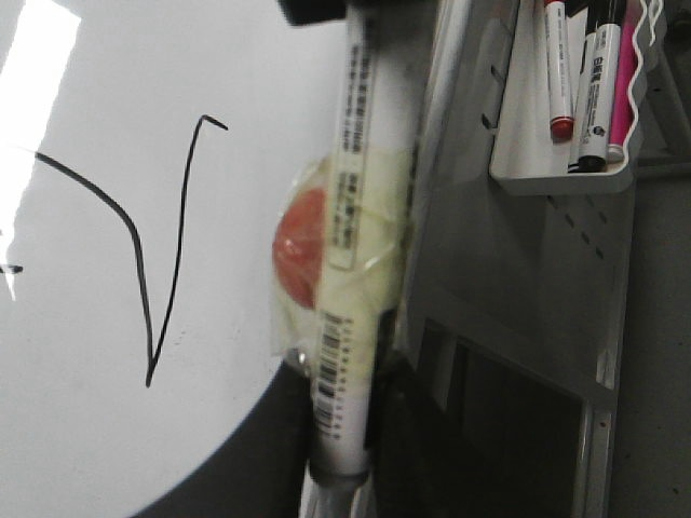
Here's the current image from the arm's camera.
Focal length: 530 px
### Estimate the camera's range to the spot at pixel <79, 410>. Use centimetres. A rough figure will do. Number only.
18

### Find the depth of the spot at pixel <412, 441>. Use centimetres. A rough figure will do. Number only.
8

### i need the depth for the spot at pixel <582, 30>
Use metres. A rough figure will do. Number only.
0.38

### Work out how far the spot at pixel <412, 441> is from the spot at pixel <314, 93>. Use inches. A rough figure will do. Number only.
7

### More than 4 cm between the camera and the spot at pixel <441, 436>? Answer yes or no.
yes

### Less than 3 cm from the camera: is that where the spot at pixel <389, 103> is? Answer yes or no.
no

